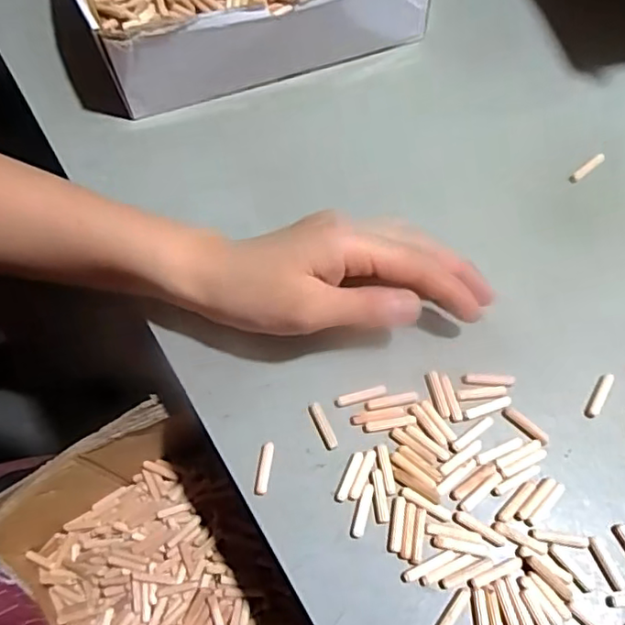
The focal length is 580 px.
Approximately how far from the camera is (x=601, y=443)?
32.1 centimetres

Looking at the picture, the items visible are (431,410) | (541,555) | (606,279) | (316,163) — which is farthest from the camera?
(316,163)

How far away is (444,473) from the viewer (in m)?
0.313

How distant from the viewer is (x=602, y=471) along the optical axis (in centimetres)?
31.2

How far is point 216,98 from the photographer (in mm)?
468

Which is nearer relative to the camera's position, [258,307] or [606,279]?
[258,307]

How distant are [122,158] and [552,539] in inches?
15.29

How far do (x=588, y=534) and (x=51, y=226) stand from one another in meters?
0.342

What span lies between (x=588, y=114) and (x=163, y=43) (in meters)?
0.305

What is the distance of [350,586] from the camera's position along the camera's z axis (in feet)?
0.948

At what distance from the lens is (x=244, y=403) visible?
345 mm

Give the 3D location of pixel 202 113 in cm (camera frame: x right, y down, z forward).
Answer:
(-8.1, -14.3, 46.3)

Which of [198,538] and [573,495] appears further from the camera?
[198,538]

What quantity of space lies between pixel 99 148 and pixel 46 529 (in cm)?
28.9

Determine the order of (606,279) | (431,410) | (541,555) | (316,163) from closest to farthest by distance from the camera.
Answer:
(541,555) → (431,410) → (606,279) → (316,163)

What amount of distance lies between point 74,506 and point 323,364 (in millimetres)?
236

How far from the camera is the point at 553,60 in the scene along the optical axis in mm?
485

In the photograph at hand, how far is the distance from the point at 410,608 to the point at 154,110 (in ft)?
1.267

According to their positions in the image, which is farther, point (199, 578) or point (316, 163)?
point (316, 163)

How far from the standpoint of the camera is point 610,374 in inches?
13.41

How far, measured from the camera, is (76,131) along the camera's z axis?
1.521 ft

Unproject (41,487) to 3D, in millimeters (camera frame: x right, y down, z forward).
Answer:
(-188, 124, 396)

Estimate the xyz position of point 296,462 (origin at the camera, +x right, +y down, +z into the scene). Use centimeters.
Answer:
(-0.9, 8.8, 32.5)
